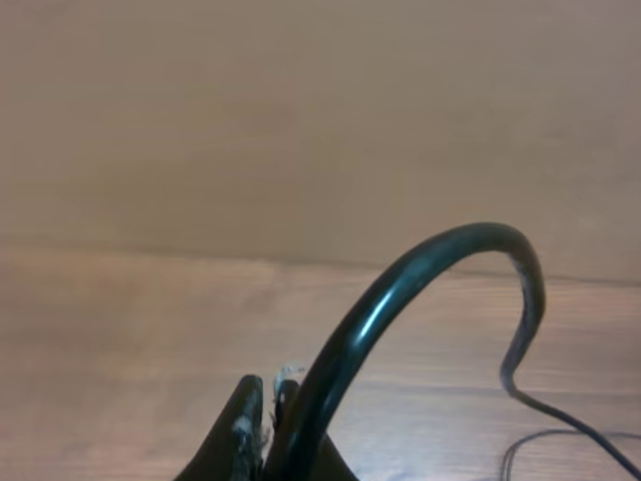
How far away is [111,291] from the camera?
548 mm

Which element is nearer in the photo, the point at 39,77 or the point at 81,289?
the point at 39,77

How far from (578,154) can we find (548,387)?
266 mm

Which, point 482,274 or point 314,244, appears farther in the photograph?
point 482,274

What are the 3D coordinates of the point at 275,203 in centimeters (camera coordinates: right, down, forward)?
(-5.4, -4.4, 52.6)

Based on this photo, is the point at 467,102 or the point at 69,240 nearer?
the point at 467,102

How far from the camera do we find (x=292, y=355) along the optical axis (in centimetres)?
52.4

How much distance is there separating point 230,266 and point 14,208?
11.31 inches

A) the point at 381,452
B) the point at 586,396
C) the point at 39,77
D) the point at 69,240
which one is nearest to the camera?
the point at 39,77

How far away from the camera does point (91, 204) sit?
52.5 centimetres

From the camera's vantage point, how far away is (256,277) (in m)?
0.588

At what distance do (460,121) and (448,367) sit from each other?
28.2 centimetres

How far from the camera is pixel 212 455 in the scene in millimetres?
60

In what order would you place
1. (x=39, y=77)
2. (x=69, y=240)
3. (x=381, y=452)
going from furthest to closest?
1. (x=69, y=240)
2. (x=381, y=452)
3. (x=39, y=77)

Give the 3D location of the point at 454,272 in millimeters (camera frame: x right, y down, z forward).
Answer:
(181, 43, 633)

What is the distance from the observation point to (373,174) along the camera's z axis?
0.495 meters

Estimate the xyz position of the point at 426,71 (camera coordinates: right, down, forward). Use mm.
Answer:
(93, -149, 406)

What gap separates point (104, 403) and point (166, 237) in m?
0.215

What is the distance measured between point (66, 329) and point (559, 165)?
58.5 cm

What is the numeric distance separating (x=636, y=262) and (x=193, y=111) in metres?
0.585

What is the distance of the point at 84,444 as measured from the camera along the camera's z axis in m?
0.432

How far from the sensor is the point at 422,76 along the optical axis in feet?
1.337

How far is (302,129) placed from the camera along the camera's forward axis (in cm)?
44.9
